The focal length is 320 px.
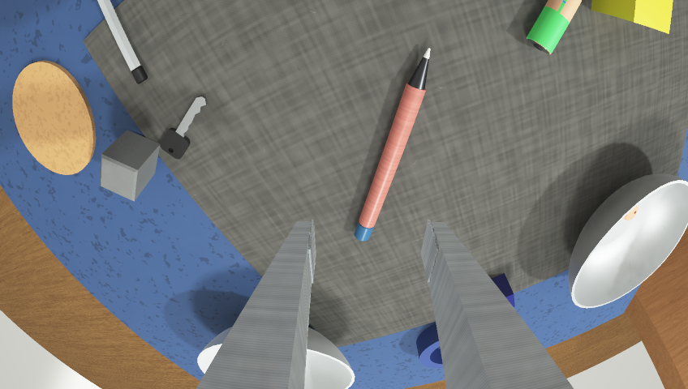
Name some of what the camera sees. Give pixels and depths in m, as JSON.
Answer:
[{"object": "bowl", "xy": [628, 239], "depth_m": 0.273}, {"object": "coaster", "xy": [53, 117], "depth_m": 0.178}, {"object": "marker", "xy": [393, 148], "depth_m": 0.198}, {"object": "battery", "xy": [552, 23], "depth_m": 0.143}, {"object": "block", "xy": [129, 164], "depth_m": 0.171}, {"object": "pencil", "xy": [122, 41], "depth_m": 0.150}]

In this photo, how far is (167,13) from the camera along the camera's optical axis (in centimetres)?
15.0

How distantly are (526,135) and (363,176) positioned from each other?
4.82 inches

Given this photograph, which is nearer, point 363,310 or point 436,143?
point 436,143

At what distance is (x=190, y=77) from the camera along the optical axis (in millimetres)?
176

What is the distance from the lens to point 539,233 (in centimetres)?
26.6

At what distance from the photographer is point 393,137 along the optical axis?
195 millimetres

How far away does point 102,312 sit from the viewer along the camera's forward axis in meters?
1.80

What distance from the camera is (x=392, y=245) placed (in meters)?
0.26

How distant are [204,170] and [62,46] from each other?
0.15 m

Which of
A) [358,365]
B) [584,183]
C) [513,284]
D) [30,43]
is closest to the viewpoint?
[30,43]

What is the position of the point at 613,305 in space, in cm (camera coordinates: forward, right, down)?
(38.8, 45.1, 18.6)

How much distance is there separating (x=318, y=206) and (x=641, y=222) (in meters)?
0.36

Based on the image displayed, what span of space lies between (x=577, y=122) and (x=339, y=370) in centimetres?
34.5

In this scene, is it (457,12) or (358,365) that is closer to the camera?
(457,12)

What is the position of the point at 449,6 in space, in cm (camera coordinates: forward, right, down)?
(15.7, 6.0, -10.7)

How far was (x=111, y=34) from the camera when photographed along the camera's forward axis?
0.15 metres

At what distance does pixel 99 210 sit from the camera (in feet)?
0.78
